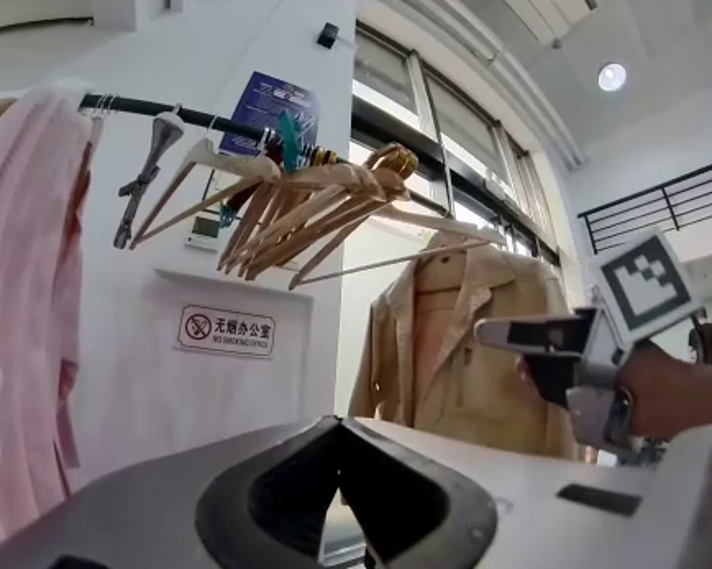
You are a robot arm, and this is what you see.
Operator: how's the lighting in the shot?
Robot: bright, with daylight from the windows
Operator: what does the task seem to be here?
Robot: handling clothes and hangers on a rack
Operator: What is the Euclidean distance between the small white sign @ [227, 330] and the spot @ [220, 420] in mm?
Robot: Approx. 237 mm.
Operator: which of the spot at [497, 192] and the spot @ [220, 420] does the camera see from farther away
Robot: The spot at [497, 192].
Operator: What distance is the spot at [501, 143] from the camera at in mm?
Robot: Approx. 2920 mm.
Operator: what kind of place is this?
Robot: indoor room with white walls and tall windows
Operator: how much farther is the spot at [379, 117] compared to the small white sign @ [227, 330]
I need it in mm.
Robot: Approx. 893 mm.
